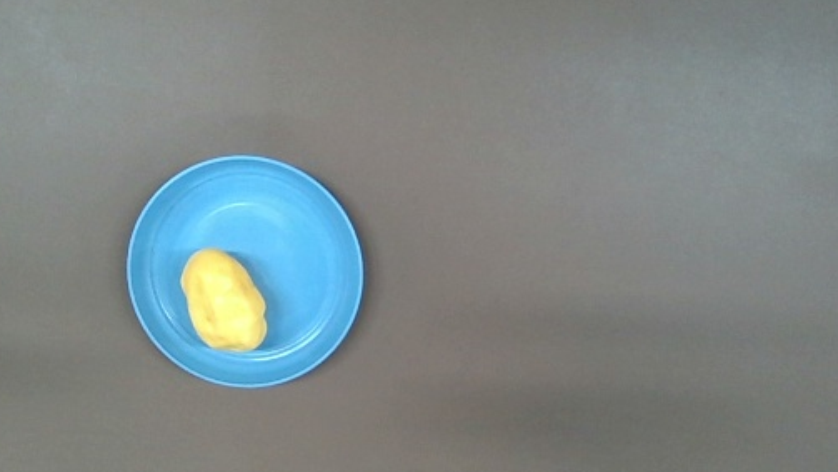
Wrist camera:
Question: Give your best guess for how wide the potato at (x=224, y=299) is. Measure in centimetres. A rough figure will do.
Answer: roughly 6 cm

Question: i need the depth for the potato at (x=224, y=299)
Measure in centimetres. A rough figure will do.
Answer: roughly 51 cm

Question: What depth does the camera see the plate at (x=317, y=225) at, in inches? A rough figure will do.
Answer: roughly 22 in

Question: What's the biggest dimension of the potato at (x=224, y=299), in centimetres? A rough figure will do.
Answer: roughly 9 cm

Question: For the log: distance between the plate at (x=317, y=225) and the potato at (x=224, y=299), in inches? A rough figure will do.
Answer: roughly 4 in

